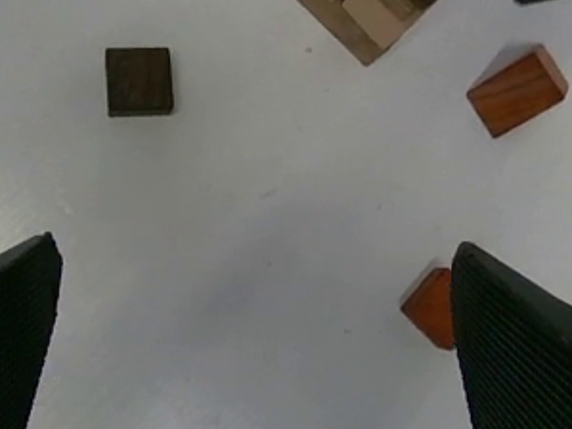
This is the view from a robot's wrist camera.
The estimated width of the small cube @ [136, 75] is 29 millimetres.
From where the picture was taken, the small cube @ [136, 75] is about 348 millimetres away.
